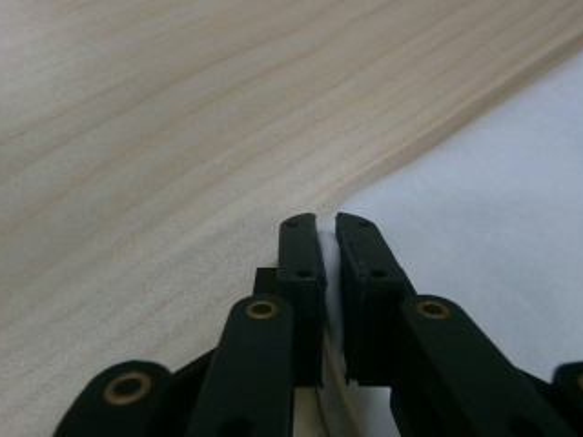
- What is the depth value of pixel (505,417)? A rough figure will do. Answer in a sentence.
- In camera coordinates, pixel (505,417) has a depth of 47 mm.
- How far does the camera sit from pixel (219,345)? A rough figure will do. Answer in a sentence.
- In this image, the depth of pixel (219,345) is roughly 61 mm.
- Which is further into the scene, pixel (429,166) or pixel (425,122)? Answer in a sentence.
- Between pixel (425,122) and pixel (429,166), the one that lies farther from the camera is pixel (425,122).
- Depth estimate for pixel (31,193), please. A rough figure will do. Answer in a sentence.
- In camera coordinates, pixel (31,193) has a depth of 110 mm.
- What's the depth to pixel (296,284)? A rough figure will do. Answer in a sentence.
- Pixel (296,284) lies at roughly 74 mm from the camera.
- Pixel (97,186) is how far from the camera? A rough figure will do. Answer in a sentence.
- Seen from the camera, pixel (97,186) lies at a depth of 114 mm.
